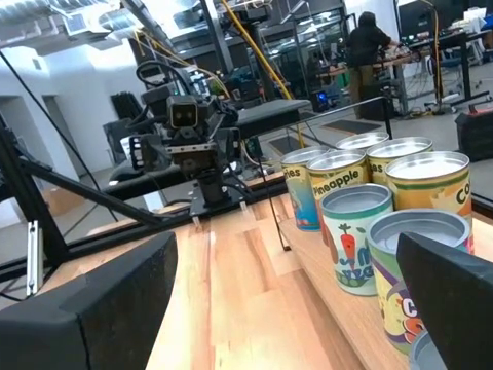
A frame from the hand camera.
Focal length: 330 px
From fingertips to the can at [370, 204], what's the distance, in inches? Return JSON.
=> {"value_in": 8}
